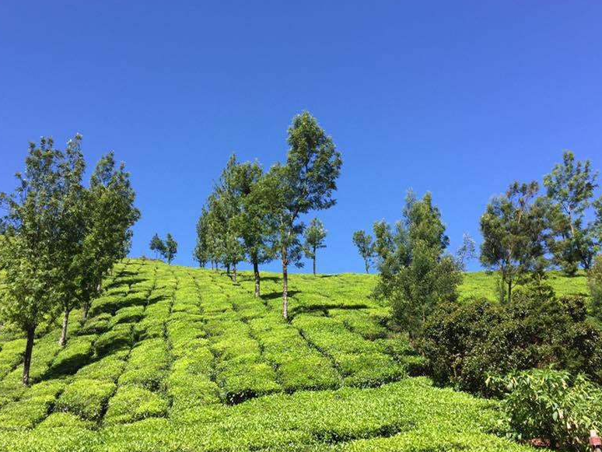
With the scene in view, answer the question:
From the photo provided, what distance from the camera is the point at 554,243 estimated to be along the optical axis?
5033 centimetres

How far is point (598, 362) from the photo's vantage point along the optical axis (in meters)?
26.7

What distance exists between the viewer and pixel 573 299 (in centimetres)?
3008

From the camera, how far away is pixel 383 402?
82.4 feet

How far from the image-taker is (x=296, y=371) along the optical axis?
100ft

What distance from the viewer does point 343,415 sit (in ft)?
75.7

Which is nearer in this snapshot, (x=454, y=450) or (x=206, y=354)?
(x=454, y=450)

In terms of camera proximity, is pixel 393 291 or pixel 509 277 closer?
pixel 393 291

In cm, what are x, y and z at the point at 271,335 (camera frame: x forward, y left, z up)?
(3800, 265, -962)

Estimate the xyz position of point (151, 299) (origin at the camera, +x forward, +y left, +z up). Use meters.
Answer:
(54.24, 19.00, -9.39)

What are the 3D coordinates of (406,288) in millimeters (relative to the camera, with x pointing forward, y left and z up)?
(37219, -8804, -5257)

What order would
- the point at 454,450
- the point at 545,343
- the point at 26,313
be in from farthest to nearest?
1. the point at 26,313
2. the point at 545,343
3. the point at 454,450

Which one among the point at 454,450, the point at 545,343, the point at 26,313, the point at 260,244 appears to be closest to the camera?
the point at 454,450

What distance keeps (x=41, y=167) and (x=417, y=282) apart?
32.9m

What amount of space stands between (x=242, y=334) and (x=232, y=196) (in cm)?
2343

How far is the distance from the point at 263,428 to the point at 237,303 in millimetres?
30340

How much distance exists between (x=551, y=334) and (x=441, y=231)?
22666mm

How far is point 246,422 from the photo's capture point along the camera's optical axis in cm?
2264

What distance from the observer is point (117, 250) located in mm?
49516

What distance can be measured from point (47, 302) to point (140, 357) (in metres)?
8.39

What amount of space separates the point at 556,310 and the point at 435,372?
8.47 meters

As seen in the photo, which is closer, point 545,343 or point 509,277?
point 545,343

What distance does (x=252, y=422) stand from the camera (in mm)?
22429
